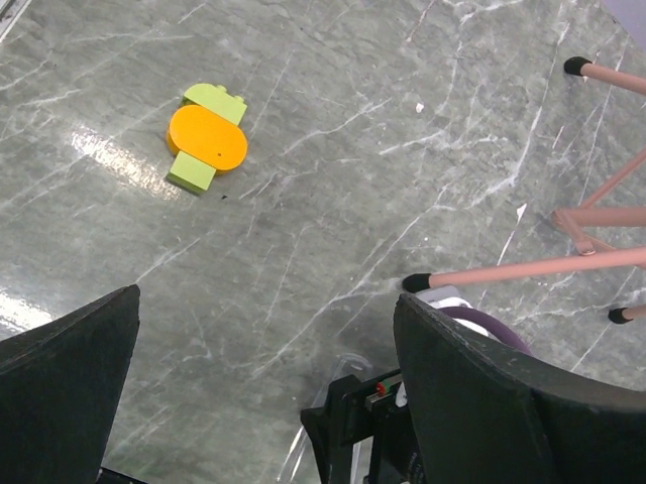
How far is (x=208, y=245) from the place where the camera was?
36.9 centimetres

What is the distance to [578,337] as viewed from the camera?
571 mm

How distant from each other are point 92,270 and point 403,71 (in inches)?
13.70

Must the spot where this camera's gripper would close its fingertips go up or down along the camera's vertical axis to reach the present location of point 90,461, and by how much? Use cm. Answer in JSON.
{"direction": "down", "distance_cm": 3.8}

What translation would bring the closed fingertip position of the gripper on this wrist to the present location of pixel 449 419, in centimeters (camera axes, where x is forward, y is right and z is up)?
(-4.7, 4.8, -2.2)

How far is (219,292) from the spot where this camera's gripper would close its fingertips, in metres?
0.239

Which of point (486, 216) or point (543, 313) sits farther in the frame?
point (543, 313)

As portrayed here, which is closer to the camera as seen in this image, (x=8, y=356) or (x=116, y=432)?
(x=8, y=356)

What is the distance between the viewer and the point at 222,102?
339 mm

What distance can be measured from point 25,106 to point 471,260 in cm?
44.6

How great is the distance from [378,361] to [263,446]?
0.454 ft

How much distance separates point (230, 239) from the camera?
378 mm

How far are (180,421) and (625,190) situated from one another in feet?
1.992

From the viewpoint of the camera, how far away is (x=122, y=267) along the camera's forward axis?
340 millimetres

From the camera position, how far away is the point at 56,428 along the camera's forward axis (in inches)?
3.50

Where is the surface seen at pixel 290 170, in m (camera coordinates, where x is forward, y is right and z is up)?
(0.399, -0.031, 0.065)

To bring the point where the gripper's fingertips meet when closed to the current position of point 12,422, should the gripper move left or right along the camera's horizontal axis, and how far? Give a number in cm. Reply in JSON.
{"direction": "left", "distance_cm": 3.7}

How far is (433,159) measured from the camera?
18.40 inches

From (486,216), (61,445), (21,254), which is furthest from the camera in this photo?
(486,216)

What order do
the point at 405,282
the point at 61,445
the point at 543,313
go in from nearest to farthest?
1. the point at 61,445
2. the point at 405,282
3. the point at 543,313

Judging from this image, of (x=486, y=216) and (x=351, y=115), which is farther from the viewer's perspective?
(x=486, y=216)

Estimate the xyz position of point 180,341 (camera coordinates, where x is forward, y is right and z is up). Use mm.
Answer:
(362, -122, -85)

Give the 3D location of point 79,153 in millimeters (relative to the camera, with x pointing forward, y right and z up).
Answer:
(324, -190, 69)

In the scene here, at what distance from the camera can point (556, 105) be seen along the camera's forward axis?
541 mm

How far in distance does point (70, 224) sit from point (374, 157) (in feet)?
0.923

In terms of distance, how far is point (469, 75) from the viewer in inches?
19.06

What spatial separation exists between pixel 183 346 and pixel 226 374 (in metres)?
0.047
